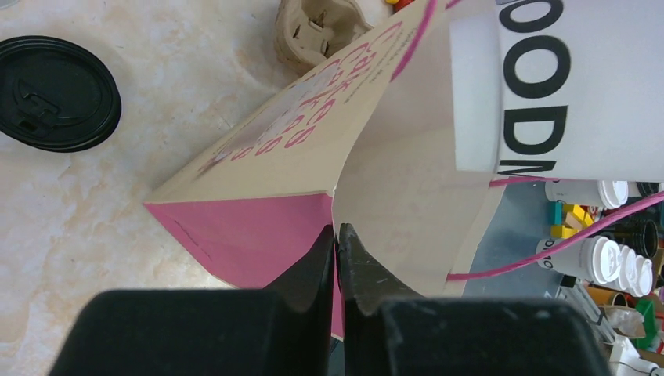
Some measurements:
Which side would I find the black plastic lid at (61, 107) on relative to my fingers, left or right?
Easy: left.

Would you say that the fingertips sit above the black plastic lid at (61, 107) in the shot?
Nope.

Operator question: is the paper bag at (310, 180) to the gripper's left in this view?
Yep.

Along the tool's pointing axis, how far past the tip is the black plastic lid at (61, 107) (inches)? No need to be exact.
I'd say 6 in.

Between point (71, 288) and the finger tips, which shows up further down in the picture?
Point (71, 288) is further down in the picture.

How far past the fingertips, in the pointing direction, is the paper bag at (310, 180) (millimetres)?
It's 7 mm.

